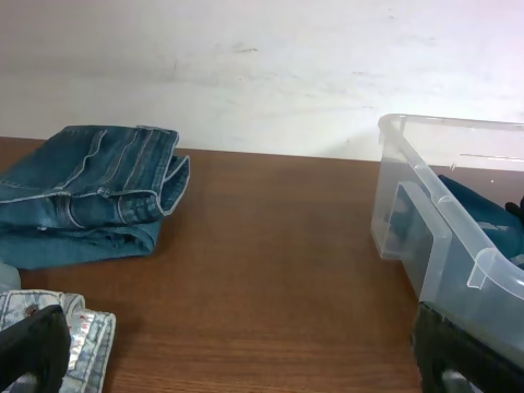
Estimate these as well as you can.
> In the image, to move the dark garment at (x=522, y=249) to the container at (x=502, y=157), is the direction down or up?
up
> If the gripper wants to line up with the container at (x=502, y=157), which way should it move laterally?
right
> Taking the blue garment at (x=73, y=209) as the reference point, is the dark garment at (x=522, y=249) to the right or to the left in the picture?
right
